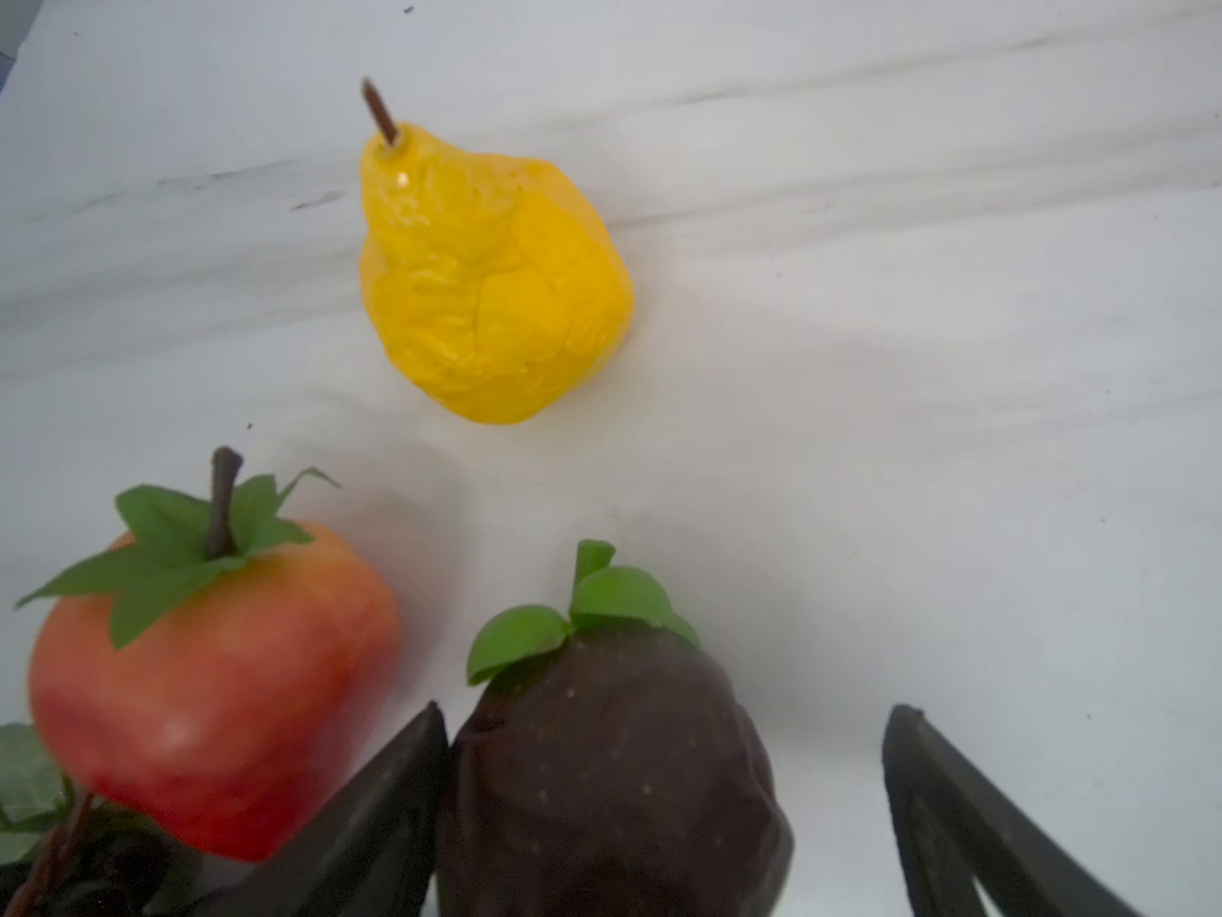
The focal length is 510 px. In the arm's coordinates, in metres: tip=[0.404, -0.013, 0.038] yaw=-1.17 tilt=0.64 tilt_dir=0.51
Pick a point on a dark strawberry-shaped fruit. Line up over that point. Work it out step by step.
Dark strawberry-shaped fruit: pixel (618, 778)
Spot straight below the gripper: (669, 737)
Offset right in the image ≈ -0.005 m
Offset up in the image ≈ 0.003 m
Image right, in the arm's axes = (cos(yaw), sin(yaw)) = (cos(-1.17), sin(-1.17)) = (0.390, -0.921)
Image up, in the arm's axes = (-sin(yaw), cos(yaw)) = (0.921, 0.390)
Move = offset right · image right + offset up · image up = -0.005 · (0.390, -0.921) + 0.003 · (0.921, 0.390) = (0.001, 0.006) m
New position = tip + move = (0.404, -0.013) + (0.001, 0.006) = (0.405, -0.007) m
Distance to move = √(0.001² + 0.006²) = 0.006 m
Lined up to begin with (within 0.02 m)? 0.006 < 0.02, so yes
